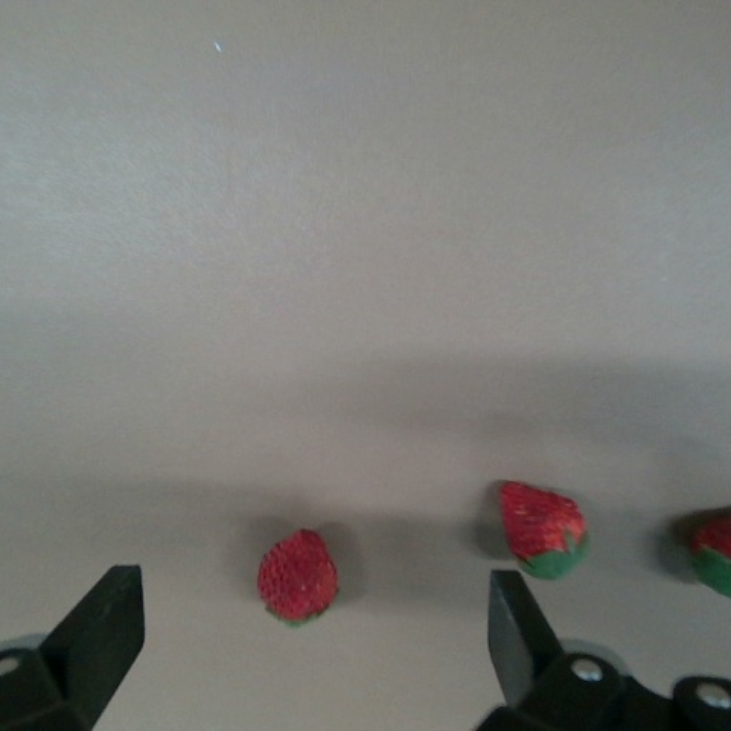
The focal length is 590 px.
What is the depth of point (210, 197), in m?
0.23
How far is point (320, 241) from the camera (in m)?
0.23
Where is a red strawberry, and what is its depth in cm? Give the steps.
Position in the image: (544, 521)
Edge pixels: (543, 491), (543, 577)
Size in the image = 577 - 491 = 86 px
Physical size ≈ 3.2 cm
Depth = focal length × physical size / size in the image = 590 × 3.2 / 86 = 22.0 cm
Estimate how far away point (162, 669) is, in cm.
25.8
